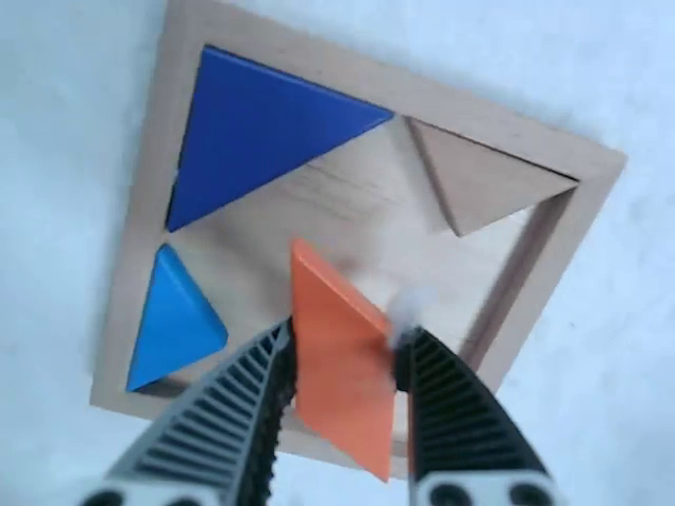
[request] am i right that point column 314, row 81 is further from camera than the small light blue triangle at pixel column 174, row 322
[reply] No
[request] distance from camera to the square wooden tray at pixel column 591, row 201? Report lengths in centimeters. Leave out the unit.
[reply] 13
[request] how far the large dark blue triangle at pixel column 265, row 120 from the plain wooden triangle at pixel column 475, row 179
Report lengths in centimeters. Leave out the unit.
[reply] 6
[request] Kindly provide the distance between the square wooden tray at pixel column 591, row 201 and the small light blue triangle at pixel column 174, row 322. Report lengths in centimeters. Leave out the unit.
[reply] 12
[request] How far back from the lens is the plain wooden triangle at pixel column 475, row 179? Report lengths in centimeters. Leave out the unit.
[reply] 13
